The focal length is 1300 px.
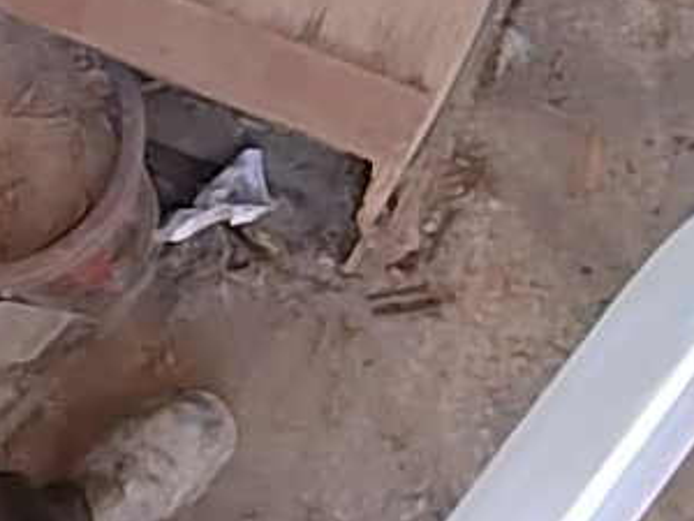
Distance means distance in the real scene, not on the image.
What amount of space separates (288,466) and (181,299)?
0.668 feet

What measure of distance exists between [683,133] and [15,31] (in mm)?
695

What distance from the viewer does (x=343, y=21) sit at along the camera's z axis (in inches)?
37.64

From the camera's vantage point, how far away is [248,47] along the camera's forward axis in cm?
92.9

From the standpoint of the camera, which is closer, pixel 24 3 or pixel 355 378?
pixel 24 3

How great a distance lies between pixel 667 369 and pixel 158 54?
44.1 centimetres

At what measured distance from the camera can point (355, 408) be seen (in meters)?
1.30

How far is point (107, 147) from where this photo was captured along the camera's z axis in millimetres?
1091

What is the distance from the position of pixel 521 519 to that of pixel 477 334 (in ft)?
2.17

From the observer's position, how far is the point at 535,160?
53.90 inches

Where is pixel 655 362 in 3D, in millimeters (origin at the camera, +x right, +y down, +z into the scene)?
(157, 52, 663)

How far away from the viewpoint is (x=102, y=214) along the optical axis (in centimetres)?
102.5

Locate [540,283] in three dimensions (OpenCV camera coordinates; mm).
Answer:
(197, 24, 1332)

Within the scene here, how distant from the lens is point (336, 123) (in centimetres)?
92.0

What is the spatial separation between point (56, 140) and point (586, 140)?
1.883 feet

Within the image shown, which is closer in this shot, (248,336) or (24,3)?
(24,3)

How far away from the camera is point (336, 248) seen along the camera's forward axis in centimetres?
134.0

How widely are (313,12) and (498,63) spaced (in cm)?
48.0

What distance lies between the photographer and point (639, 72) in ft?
4.57

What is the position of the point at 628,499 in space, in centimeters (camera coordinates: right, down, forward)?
(13.9, 11.8, 64.6)
